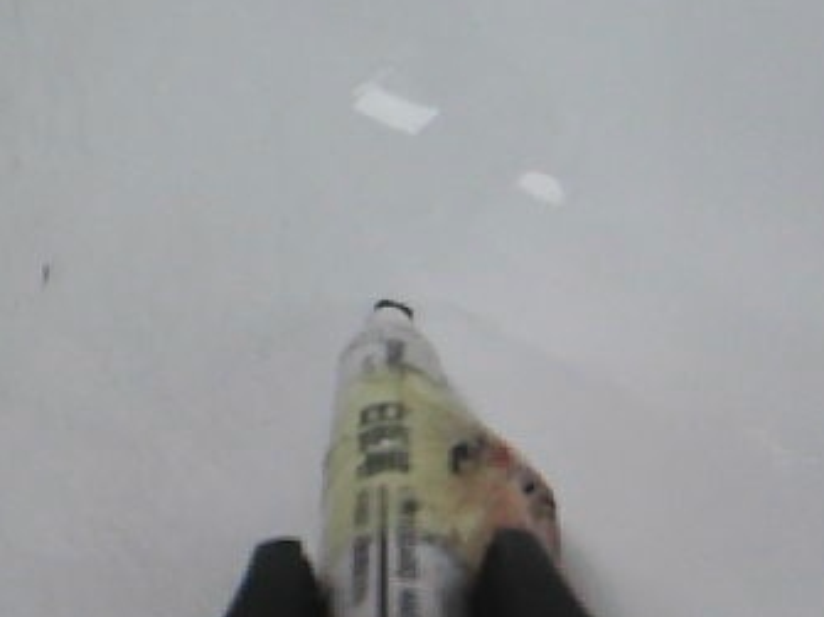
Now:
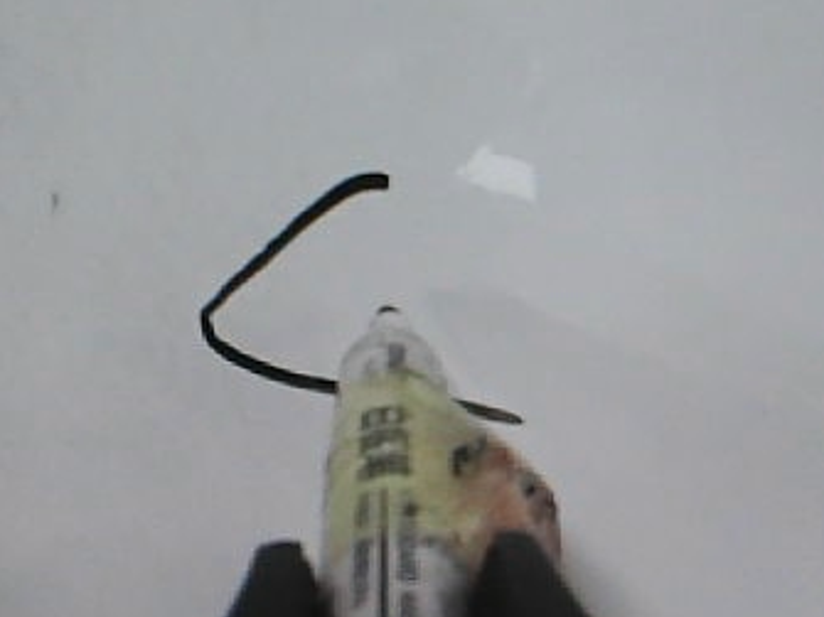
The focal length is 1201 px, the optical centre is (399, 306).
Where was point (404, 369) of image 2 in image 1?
moved
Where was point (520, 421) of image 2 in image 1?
hidden
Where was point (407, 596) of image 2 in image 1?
moved
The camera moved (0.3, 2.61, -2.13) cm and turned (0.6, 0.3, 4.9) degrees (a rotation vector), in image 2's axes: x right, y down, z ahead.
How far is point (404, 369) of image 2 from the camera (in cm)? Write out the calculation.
In image 1: it moved, so can't triangulate
Estimated depth: about 13.6 cm
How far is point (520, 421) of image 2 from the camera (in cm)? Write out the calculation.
In image 1: hidden, so can't triangulate
Estimated depth: about 20.5 cm
